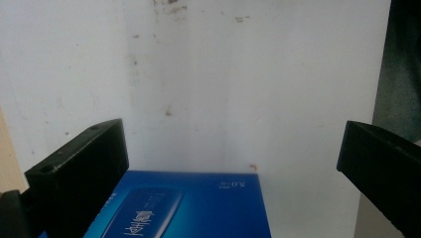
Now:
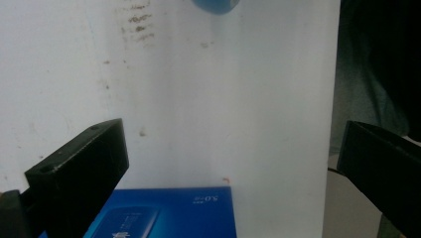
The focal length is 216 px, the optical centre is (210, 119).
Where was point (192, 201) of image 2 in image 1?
[217, 186]
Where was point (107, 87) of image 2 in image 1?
[135, 63]
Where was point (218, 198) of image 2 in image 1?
[246, 185]
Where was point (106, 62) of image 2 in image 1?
[136, 36]
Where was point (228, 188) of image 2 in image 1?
[256, 176]
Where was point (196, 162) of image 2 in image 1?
[222, 146]
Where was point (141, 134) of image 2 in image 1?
[167, 113]
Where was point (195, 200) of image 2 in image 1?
[220, 185]
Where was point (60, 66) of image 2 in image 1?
[89, 40]
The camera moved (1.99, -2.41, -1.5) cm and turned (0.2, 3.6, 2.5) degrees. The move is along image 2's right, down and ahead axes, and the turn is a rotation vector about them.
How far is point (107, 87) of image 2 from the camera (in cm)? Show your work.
Match in image 1: (135, 63)
Lens distortion: small
Without the rotation = (135, 63) rotated by (-0.2, -3.6, -2.5) degrees = (117, 66)
Shift in y = 66 - 87 = -21 px
Pixels from centre = 66 - 119 = -53 px
Depth = (focal length × move down - pixels from centre × move ahead) / shift = (216 × (-2.41) - (-53) × (-1.5)) / (-21) = (-520.56 - 79.5) / (-21) = -600.06 / (-21) = 28.6 cm
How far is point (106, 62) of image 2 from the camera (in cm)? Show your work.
Match in image 1: (136, 36)
Lens distortion: small
Without the rotation = (136, 36) rotated by (-0.2, -3.6, -2.5) degrees = (117, 39)
Shift in y = 39 - 62 = -23 px
Pixels from centre = 39 - 119 = -80 px
Depth = (focal length × move down - pixels from centre × move ahead) / shift = (216 × (-2.41) - (-80) × (-1.5)) / (-23) = (-520.56 - 120) / (-23) = -640.56 / (-23) = 27.9 cm
